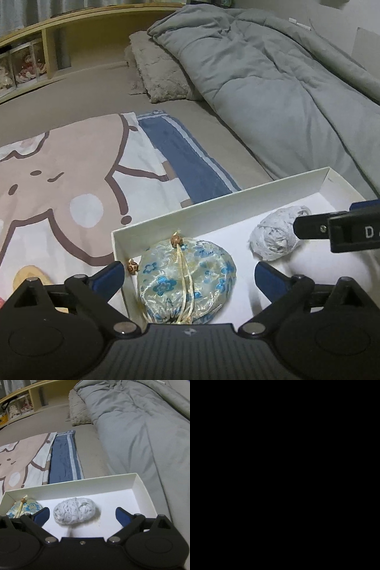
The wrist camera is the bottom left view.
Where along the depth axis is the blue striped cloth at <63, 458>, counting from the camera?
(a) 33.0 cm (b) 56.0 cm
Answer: (a) 33.0 cm
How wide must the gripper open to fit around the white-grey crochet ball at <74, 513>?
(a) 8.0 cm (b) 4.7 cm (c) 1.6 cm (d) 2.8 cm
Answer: (b) 4.7 cm
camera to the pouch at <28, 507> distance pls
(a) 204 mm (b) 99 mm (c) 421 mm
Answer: (a) 204 mm
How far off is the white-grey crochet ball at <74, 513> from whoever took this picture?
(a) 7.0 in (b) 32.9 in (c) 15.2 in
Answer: (a) 7.0 in
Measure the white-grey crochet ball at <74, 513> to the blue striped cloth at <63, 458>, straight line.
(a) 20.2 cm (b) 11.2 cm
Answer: (a) 20.2 cm
